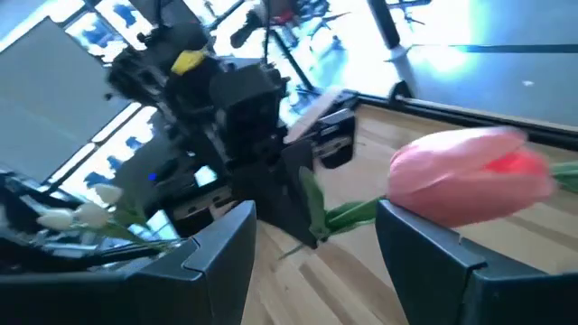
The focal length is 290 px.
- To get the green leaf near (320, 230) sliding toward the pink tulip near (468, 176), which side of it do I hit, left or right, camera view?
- Left
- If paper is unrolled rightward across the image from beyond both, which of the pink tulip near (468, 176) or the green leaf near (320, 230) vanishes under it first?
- The green leaf
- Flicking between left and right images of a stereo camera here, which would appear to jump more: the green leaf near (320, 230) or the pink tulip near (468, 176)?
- The pink tulip
